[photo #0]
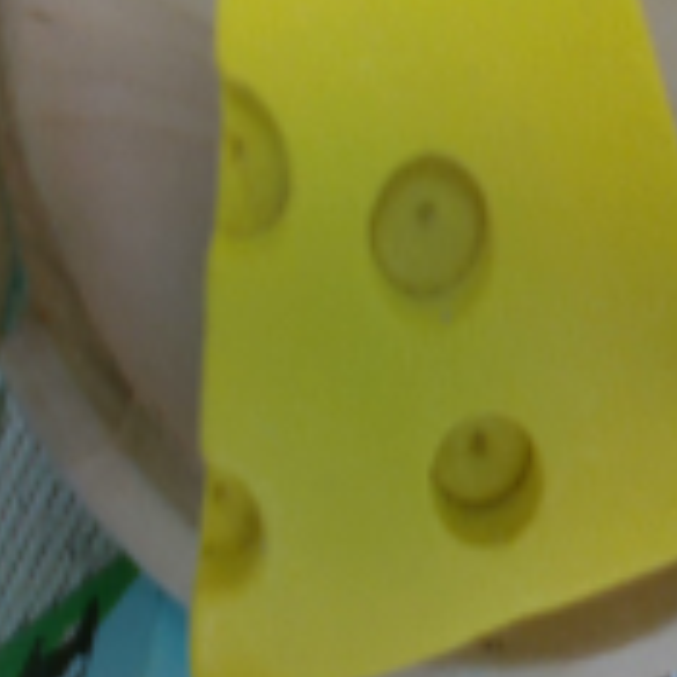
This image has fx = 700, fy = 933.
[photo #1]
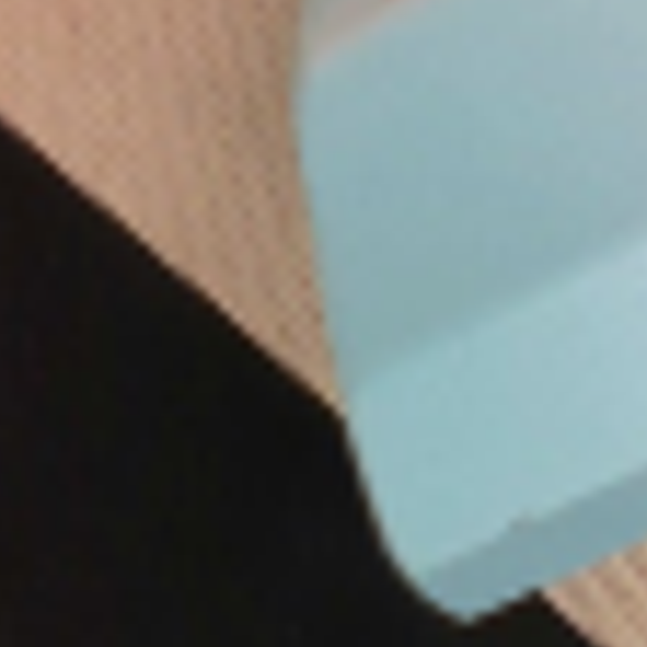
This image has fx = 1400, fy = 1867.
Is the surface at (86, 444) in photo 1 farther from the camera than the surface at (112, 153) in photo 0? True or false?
True.
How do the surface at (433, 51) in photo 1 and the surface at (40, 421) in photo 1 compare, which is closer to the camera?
The surface at (433, 51) in photo 1.
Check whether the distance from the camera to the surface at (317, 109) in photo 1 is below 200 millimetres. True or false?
True.
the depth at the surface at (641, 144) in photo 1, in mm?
~135 millimetres.
